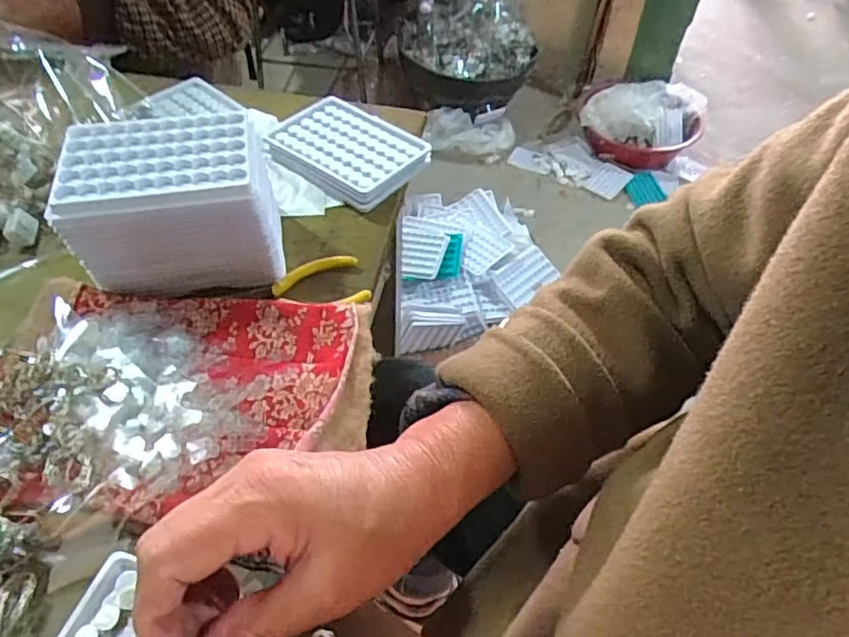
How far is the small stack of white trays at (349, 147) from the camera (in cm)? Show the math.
Opposite edges: (282, 120), (405, 184)
Physical span ≈ 12.6 cm
Span in the image = √((405 - 282)² + (184 - 120)²) = 139 px
Focal length ≈ 590 px
Distance from the camera = focal length × physical span / span in the image = 590 × 12.6 / 139 = 53.5 cm
